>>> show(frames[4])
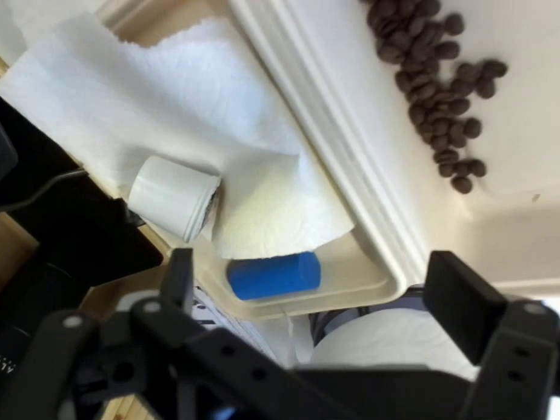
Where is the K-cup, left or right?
left
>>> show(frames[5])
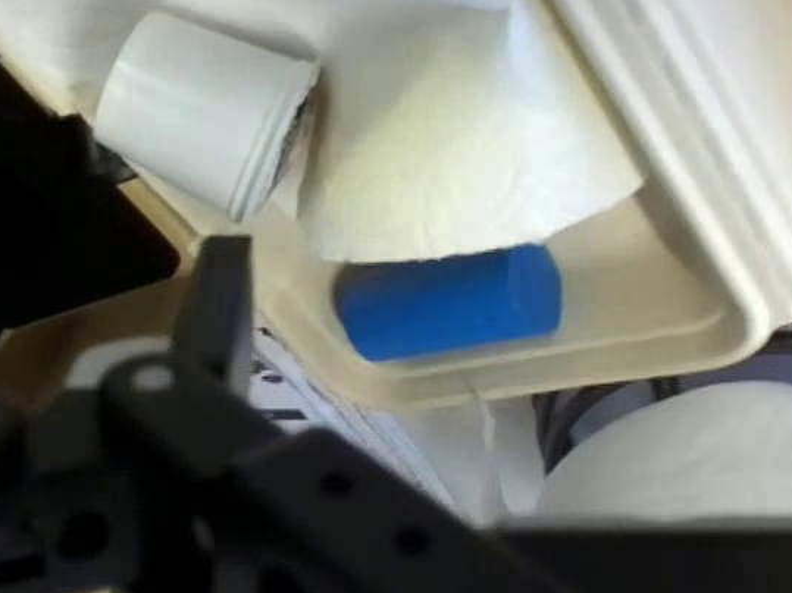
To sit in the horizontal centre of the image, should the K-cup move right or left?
right
